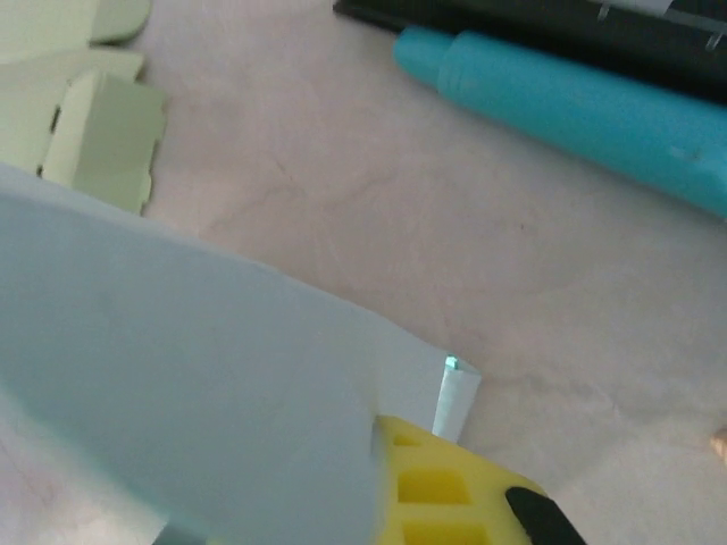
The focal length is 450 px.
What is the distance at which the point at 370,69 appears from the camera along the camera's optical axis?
0.842ft

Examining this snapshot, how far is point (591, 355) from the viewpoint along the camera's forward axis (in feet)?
0.604

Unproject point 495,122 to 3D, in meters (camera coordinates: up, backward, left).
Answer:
(0.076, -0.223, -0.069)

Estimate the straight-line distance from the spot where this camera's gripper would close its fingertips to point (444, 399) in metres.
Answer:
0.111

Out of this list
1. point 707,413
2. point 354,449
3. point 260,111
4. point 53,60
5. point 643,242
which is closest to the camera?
point 354,449

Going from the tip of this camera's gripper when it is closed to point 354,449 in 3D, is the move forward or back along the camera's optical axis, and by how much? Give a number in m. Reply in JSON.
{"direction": "back", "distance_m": 0.017}

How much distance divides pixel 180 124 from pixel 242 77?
0.053 meters

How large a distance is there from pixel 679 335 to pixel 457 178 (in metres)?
0.116

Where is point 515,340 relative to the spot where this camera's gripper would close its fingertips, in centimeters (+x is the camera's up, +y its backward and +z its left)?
(0.6, -10.3, -6.8)

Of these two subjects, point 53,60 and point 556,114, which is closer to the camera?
point 556,114

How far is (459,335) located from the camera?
205mm

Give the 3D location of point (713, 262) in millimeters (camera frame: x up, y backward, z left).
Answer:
(4, -177, -142)

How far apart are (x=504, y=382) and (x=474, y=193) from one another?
0.295ft

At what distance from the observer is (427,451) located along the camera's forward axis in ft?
0.247

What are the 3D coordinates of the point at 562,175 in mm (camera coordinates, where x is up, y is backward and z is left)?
(46, -205, -94)

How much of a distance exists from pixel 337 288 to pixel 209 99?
6.55 inches

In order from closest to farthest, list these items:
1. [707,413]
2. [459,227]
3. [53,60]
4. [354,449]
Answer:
[354,449], [707,413], [459,227], [53,60]

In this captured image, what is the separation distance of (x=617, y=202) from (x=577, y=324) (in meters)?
0.057

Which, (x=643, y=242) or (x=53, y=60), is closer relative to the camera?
(x=643, y=242)

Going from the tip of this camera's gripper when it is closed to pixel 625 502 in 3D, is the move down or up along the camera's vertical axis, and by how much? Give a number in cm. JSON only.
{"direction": "down", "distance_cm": 5.2}

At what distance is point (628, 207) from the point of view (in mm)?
192

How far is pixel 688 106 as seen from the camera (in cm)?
16.0

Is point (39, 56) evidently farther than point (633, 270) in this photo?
Yes

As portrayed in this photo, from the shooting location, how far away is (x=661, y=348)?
0.176 metres

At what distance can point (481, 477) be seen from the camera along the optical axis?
0.067m

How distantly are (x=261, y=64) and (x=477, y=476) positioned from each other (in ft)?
0.943

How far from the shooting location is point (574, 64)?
183 mm
